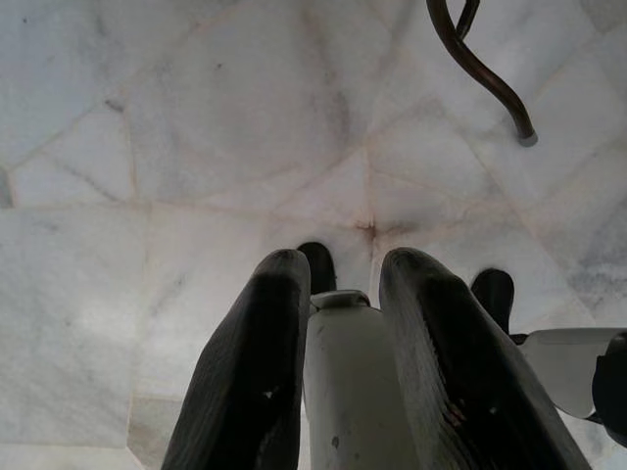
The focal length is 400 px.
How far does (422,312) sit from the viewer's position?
0.231 ft

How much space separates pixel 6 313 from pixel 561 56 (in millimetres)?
1005

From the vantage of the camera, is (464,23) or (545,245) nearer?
(464,23)

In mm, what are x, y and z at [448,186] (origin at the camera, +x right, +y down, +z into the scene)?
(218, -81, 652)

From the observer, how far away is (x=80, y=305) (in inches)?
24.90

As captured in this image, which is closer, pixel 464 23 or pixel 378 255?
pixel 464 23

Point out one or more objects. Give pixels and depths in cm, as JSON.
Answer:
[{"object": "marble floor", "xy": [148, 147], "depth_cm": 63.2}]

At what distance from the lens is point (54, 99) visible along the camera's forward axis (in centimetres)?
62.8

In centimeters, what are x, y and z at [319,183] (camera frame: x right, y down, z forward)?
(0.6, -8.4, 64.2)

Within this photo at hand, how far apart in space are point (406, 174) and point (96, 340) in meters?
0.567

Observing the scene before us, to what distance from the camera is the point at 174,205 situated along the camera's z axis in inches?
24.93

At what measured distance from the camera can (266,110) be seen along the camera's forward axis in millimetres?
638

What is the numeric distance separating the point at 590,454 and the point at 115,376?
804 mm

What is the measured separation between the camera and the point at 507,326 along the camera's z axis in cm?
63.5

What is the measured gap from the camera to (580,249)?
2.179ft

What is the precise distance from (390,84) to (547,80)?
0.267 metres

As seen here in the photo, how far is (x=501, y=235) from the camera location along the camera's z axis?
0.657m
